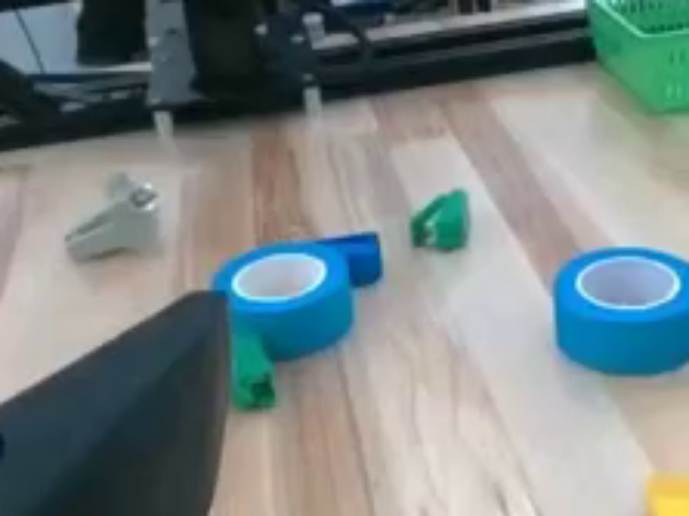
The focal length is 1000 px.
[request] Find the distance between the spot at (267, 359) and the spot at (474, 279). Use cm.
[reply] 11.6 centimeters
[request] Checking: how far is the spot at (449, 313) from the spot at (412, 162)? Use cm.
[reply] 17.7 centimeters
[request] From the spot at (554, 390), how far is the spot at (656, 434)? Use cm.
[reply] 4.5 centimeters
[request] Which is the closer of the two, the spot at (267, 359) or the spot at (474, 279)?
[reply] The spot at (267, 359)
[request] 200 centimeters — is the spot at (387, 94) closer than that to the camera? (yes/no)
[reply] Yes
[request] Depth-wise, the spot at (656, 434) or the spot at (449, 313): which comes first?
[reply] The spot at (656, 434)
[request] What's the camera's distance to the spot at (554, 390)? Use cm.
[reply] 39.4 centimeters
